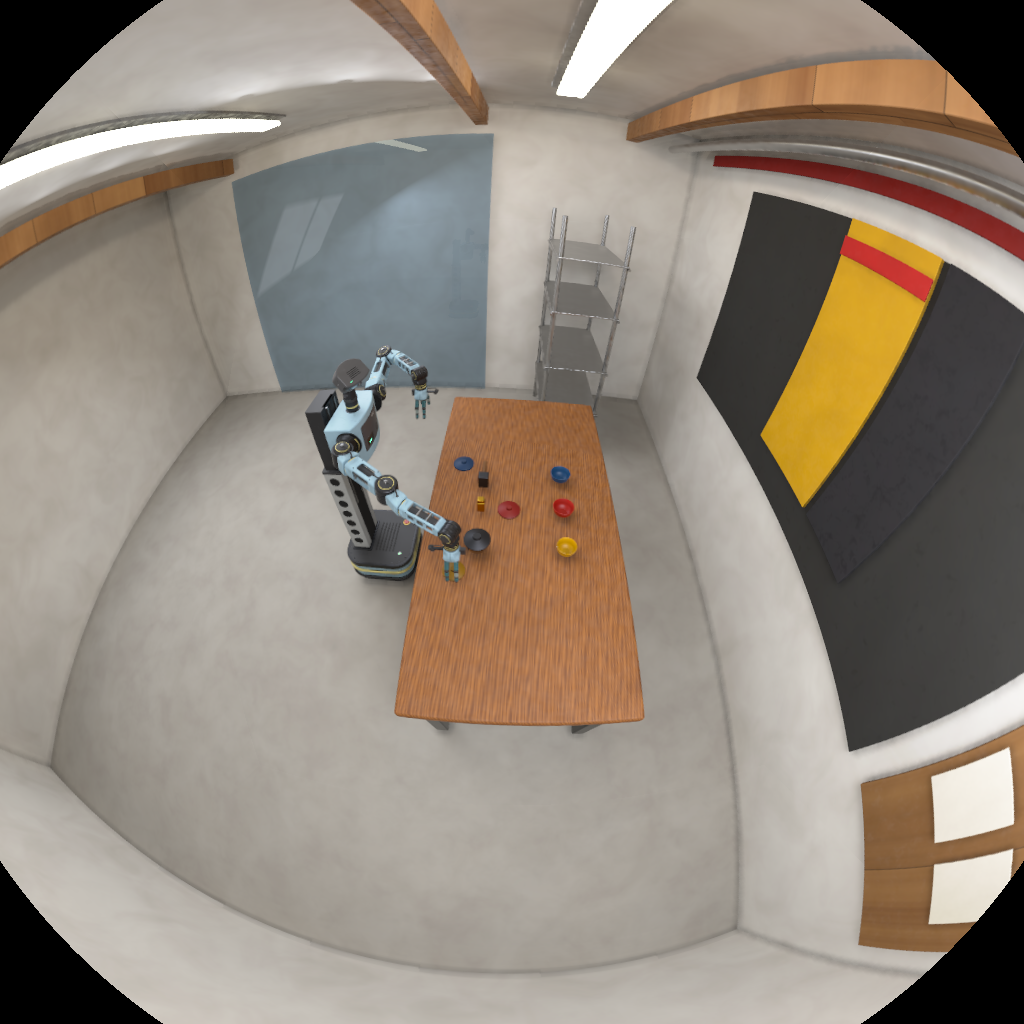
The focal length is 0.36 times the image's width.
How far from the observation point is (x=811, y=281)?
45.20 inches

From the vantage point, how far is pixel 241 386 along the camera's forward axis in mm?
3696

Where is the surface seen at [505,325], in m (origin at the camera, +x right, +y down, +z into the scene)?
(-0.063, -1.813, 3.324)

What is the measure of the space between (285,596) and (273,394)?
2.889 meters

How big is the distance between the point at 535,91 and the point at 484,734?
4.018 meters

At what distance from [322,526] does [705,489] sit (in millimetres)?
2847

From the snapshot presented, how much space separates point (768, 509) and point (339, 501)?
7.672 feet

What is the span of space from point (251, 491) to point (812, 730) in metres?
4.213

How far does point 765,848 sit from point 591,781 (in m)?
1.116

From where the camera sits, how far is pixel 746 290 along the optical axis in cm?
170.6

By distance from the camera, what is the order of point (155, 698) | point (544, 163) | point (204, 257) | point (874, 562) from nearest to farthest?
point (874, 562) → point (155, 698) → point (544, 163) → point (204, 257)

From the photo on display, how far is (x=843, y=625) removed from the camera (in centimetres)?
106.5

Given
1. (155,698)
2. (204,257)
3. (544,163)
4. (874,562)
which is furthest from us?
(204,257)

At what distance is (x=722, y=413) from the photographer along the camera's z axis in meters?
2.156

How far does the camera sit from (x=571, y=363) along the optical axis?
270.6cm

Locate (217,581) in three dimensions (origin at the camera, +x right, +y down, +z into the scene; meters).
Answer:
(-2.226, 0.525, 2.178)

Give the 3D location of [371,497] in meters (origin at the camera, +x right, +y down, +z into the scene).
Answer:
(-1.103, -0.114, 2.791)

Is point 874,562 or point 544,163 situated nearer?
point 874,562

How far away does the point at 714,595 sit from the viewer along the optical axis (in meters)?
2.222

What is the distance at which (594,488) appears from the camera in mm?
1864

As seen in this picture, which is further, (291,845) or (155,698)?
(155,698)

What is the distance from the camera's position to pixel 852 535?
1062mm
